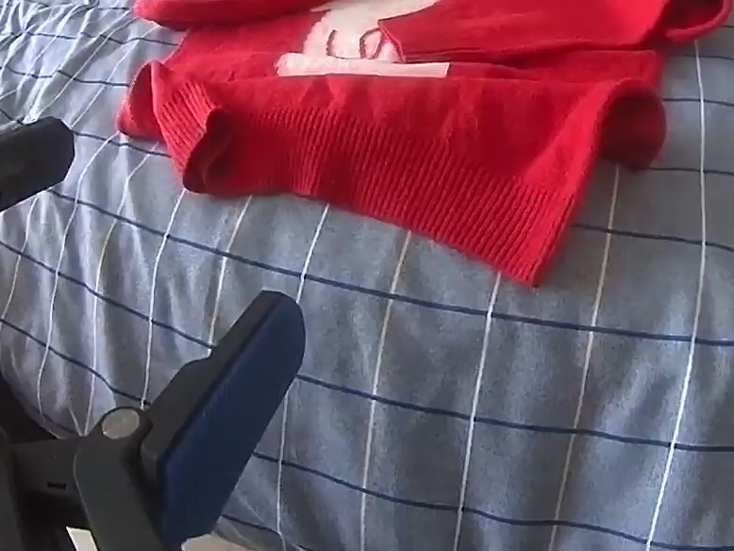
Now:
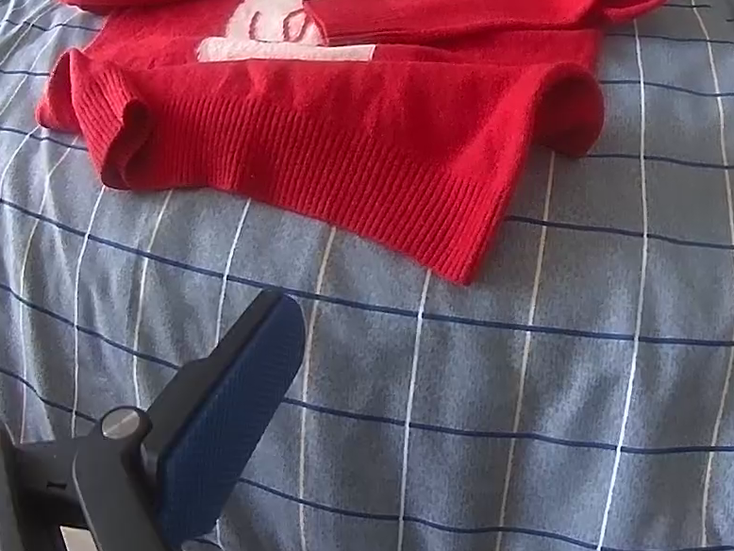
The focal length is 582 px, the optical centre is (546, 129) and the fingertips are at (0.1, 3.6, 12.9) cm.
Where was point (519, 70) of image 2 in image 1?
[586, 87]
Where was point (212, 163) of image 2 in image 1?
[293, 170]
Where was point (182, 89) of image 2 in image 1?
[264, 100]
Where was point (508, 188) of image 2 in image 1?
[575, 197]
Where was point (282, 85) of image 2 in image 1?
[361, 98]
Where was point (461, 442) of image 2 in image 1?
[523, 435]
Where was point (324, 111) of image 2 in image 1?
[401, 123]
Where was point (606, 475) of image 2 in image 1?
[659, 471]
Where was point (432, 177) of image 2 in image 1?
[504, 186]
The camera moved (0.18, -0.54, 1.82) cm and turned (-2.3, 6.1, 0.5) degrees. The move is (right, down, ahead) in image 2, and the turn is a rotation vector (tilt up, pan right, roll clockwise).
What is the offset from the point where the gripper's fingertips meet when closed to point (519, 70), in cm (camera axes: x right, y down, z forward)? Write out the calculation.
In image 1: (586, 87)
Lens distortion: small
With the camera's turn undone = (586, 87) rotated by (2.3, -6.1, -0.5) degrees = (524, 63)
Disparity in y = 63 − 70 = -7 px, too small to triangulate
Depth by eye ≈ 29.5 cm
Right of the camera = (x − centre x) × depth / focal length = (519 − 546) × 29.5 / 582 = -1.4 cm
Down from the camera = (y − centre y) × depth / focal length = (70 − 129) × 29.5 / 582 = -3.0 cm
Offset = (right, down, depth) − fingertips = (-1.4, -3.0, 29.5) − (0.1, 3.6, 12.9) = (-1.5, -6.6, 16.6) cm
Between the fingers? no
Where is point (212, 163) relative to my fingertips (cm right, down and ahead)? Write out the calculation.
In image 1: (293, 170)
Lens distortion: too large to triangulate
Depth by eye ≈ 25.8 cm
Right of the camera ≈ -16.8 cm
Down from the camera ≈ 1.7 cm
Offset = (right, down, depth) − fingertips = (-16.8, 1.7, 25.8) − (0.1, 3.6, 12.9) = (-16.9, -1.9, 12.9) cm
Between the fingers? no
